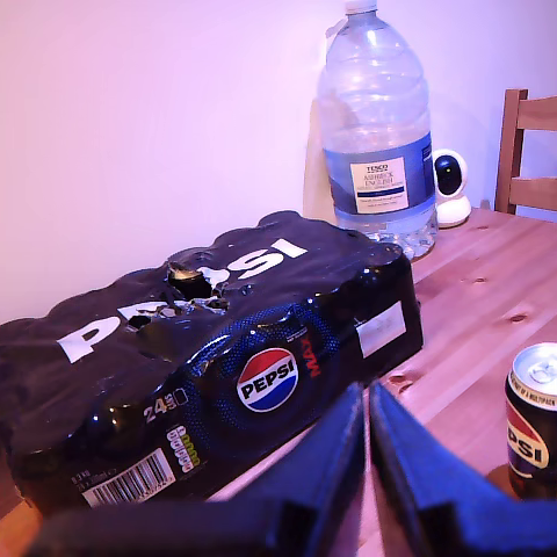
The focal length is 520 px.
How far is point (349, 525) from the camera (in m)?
0.10
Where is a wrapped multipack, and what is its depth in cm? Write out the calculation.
Position in the image: (200, 360)
Endpoints: (6, 451), (412, 284)
Span in pixels = √((412 - 6)² + (451 - 284)²) = 439 px
Actual span ≈ 37.2 cm
Distance from the camera = focal length × actual span / span in pixels = 520 × 37.2 / 439 = 44.1 cm
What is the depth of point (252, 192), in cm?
71.2
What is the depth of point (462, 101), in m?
0.92
